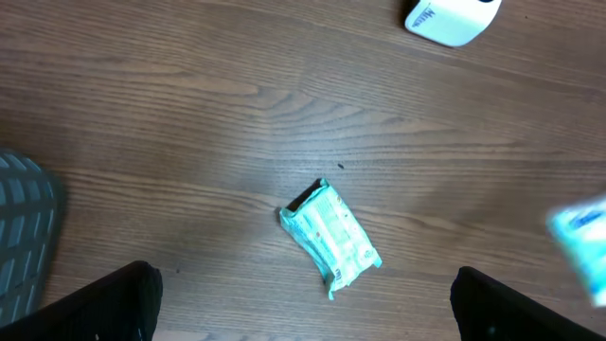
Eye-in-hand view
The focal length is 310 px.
[request] I need the distance between the fingertips and the teal tissue pack at (x=318, y=221).
[reply] 243 millimetres
